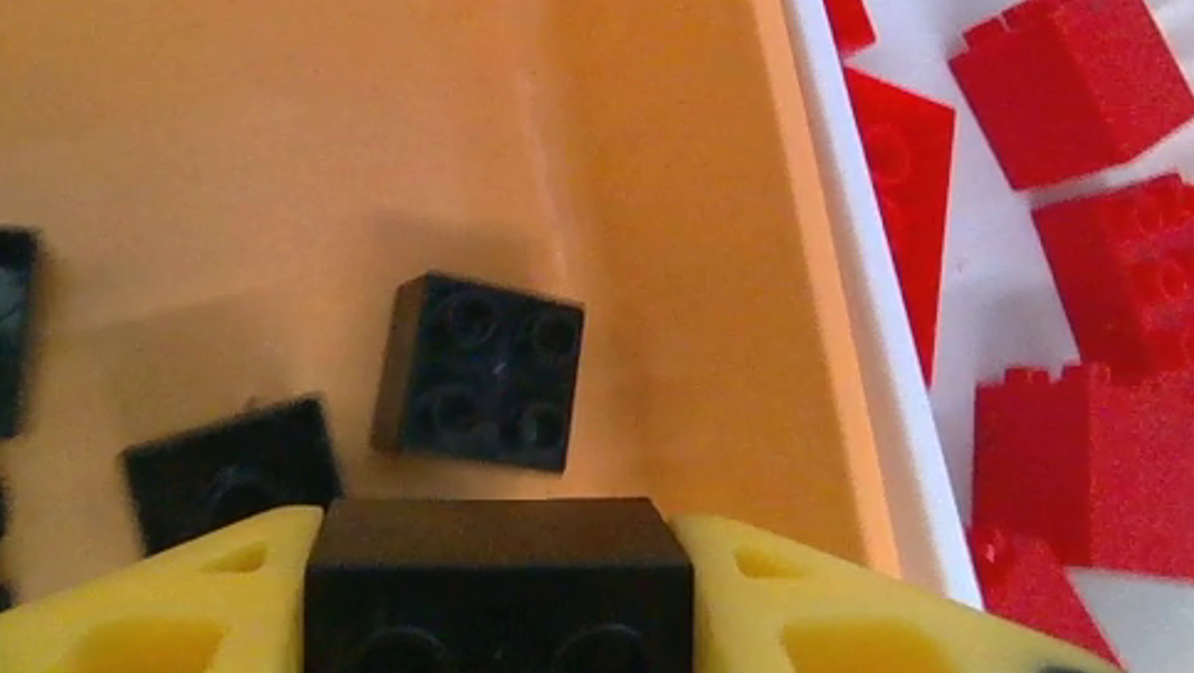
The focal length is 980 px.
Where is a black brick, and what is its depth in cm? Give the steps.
Location: (500, 629)
Opposite edges: (302, 647), (693, 647)
Size in pixels = 693 - 302 = 391 px
True size ≈ 3.1 cm
Distance from the camera = focal length · true size / size in pixels = 980 · 3.1 / 391 = 7.8 cm
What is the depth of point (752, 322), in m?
0.158
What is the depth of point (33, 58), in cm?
17.3
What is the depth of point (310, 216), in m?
0.185
